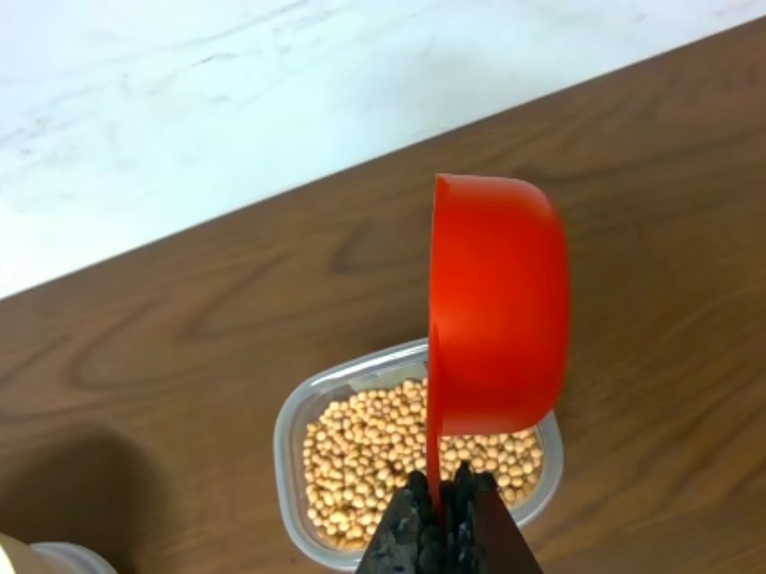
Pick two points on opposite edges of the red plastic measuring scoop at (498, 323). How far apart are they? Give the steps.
Physical size ≈ 4.7 cm
Edge pixels: (497, 431), (501, 176)
Size in the image = sqrt((501 - 497)^2 + (431 - 176)^2) = 255 px
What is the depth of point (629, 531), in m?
0.354
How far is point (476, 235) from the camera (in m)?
0.096
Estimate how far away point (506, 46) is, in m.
0.457
